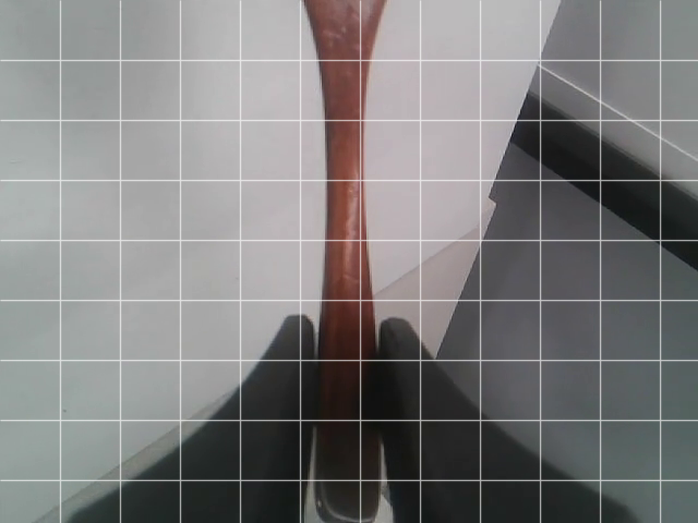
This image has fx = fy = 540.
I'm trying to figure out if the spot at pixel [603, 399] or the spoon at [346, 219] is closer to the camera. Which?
spoon at [346, 219]
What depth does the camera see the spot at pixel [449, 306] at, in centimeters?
87.4
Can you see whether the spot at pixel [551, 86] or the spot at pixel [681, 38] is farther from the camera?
spot at pixel [551, 86]
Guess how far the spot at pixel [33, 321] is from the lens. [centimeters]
31.3
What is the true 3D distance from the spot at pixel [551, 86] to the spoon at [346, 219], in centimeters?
98.0
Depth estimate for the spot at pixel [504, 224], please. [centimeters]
118.3
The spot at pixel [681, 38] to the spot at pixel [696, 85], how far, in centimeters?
7.2
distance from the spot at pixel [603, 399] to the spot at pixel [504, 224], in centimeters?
42.0
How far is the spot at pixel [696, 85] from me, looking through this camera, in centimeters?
79.6
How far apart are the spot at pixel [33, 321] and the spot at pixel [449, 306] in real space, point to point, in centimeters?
66.3
